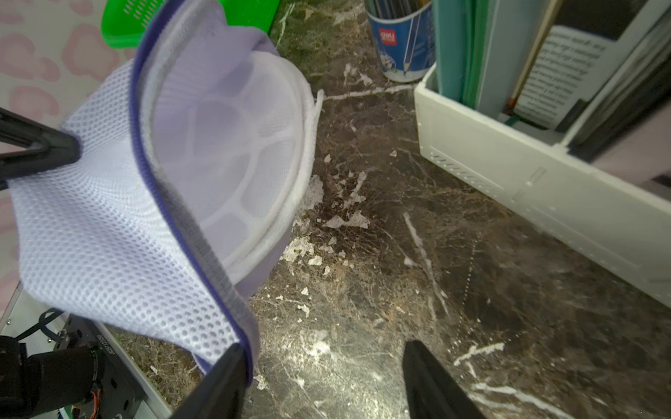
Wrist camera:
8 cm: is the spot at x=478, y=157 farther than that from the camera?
Yes
